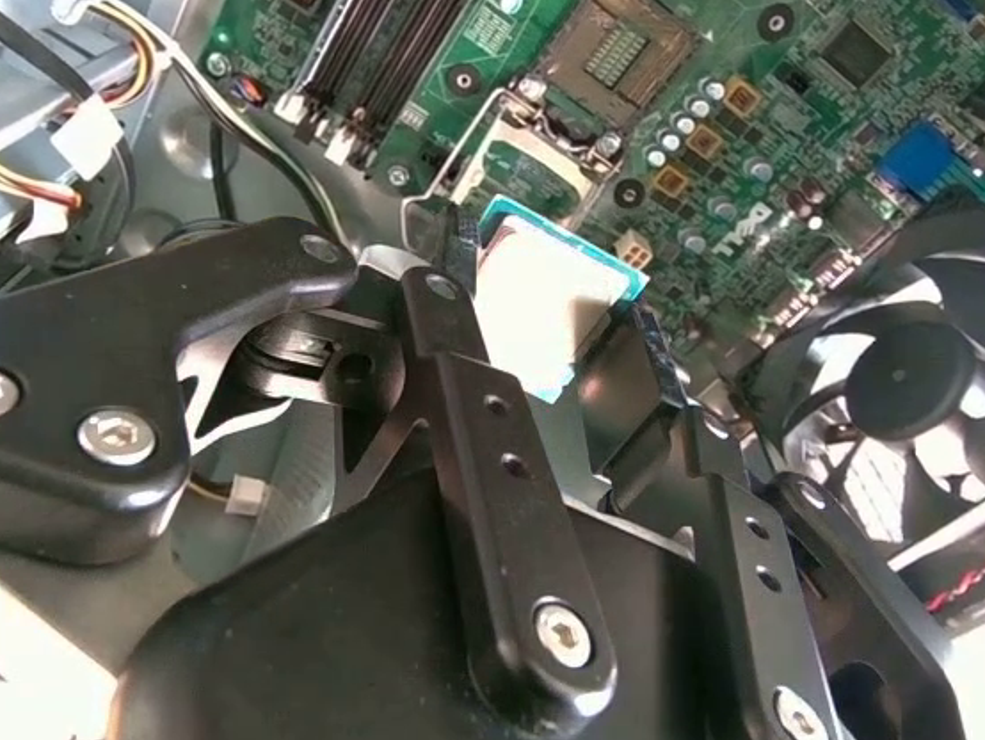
[request] Reading the photo as a north-up map, which of the socket or the black fan would you reach first when walking in from its southern edge?
[reply] the black fan
[request] If the goal is to get the black fan farther from the photo's vertical midline, should I tap its left or right side?
[reply] left
[request] If the black fan were nudged away from the picture's centre line, which way would it travel, right or left?
[reply] right
[request] Imagine walking toward the camera from a point far beyond both objects along its line of sight. Which would you reach first, the cpu or the socket?
[reply] the socket
